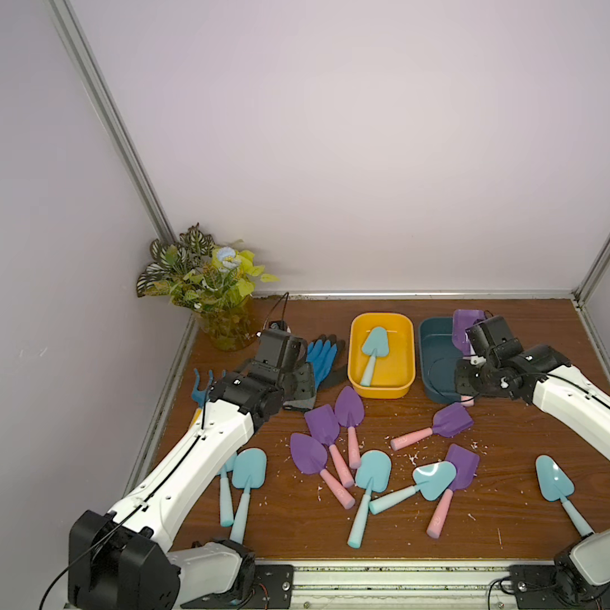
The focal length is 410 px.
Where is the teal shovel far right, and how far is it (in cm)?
(555, 485), 85.7 cm
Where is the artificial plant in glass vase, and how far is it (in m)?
(213, 279), 0.996 m
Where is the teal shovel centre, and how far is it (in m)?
(373, 471), 0.884 m
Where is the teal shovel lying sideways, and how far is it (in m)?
(430, 480), 0.875 m
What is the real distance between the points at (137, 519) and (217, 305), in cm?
70.9
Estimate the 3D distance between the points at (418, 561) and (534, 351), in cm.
47.7
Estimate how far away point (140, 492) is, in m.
0.440
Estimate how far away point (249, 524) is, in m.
0.828
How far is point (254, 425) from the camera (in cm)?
55.8
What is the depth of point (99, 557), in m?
0.411
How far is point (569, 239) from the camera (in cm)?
109.4
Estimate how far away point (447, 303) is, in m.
1.225
